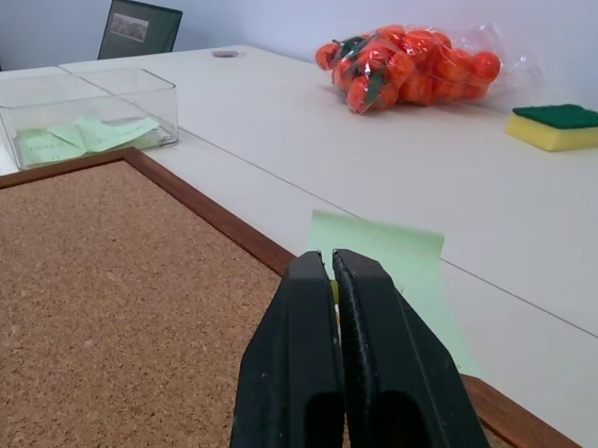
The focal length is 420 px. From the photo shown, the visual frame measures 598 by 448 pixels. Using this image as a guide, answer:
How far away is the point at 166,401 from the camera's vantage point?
0.154m

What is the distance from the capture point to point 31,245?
230 millimetres

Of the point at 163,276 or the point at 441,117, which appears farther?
the point at 441,117

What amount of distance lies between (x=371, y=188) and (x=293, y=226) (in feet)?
0.305

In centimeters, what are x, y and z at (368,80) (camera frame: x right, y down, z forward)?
(8.2, -17.2, 50.4)

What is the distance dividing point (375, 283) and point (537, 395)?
0.157m

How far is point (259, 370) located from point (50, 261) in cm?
20.1

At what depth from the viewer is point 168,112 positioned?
1.288 feet

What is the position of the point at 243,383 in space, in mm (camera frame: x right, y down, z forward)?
(-8, 24, 62)

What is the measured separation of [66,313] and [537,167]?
0.422 meters

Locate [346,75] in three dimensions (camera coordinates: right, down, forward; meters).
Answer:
(0.060, -0.187, 0.528)

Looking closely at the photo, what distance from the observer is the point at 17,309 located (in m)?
0.188

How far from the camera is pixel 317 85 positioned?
2.097ft

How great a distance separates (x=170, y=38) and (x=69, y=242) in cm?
81.0

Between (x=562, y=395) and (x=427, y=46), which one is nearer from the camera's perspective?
(x=562, y=395)

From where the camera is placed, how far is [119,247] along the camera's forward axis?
0.773 ft

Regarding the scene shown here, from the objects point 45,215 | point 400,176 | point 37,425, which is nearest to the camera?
point 37,425

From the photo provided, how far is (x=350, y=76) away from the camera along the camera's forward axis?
1.723 feet

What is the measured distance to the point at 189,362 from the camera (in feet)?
0.560

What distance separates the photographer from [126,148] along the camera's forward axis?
353mm

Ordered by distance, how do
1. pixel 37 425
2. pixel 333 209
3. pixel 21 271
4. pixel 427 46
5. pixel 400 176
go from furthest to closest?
pixel 427 46 → pixel 400 176 → pixel 333 209 → pixel 21 271 → pixel 37 425

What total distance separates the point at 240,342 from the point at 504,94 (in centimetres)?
53.7

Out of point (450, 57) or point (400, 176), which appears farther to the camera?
point (450, 57)
